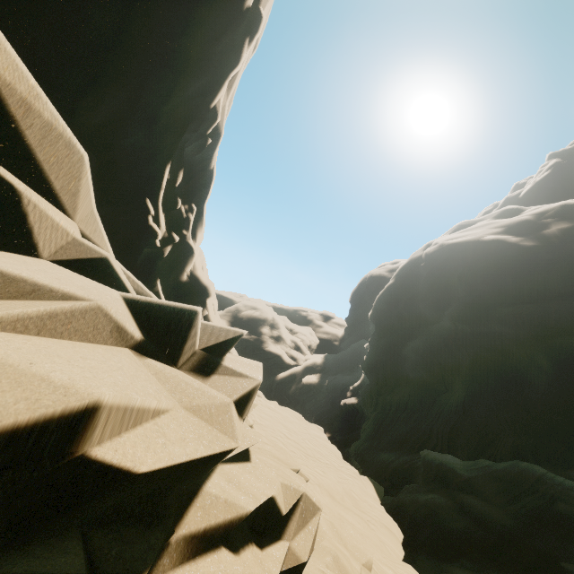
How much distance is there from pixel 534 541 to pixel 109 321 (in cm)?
1839

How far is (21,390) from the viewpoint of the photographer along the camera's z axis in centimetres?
79

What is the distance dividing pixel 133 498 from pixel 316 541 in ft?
7.70

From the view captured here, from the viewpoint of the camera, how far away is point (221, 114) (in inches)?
590

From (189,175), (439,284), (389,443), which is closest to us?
(189,175)

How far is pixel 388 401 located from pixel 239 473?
125 ft

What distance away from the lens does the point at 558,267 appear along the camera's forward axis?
909 inches

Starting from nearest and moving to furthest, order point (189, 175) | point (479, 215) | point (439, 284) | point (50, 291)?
point (50, 291)
point (189, 175)
point (439, 284)
point (479, 215)

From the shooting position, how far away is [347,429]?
157 feet

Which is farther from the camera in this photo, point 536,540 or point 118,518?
point 536,540

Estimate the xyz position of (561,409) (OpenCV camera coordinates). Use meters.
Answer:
(17.47, 7.78, 18.23)

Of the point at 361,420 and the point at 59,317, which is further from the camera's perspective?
the point at 361,420

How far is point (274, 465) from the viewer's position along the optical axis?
308 cm

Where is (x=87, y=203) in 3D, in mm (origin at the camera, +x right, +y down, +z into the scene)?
(-1541, -648, 2217)

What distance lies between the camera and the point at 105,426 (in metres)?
0.90

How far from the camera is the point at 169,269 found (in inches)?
778

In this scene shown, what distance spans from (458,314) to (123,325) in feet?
103

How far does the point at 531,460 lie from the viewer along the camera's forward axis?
700 inches

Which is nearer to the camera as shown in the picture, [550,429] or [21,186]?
[21,186]

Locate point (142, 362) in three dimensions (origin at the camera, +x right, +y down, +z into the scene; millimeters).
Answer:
(-771, 404, 1528)

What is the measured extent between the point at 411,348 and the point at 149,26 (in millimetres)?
35578

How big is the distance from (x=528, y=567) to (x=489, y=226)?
31.8 metres

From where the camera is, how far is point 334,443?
46.0 meters
